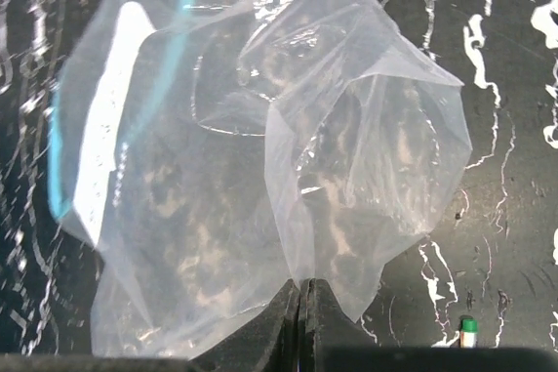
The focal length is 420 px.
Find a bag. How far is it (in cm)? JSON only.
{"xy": [204, 176], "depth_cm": 31.7}
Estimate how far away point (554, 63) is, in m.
0.284
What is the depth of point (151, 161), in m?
0.325
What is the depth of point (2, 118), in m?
0.349
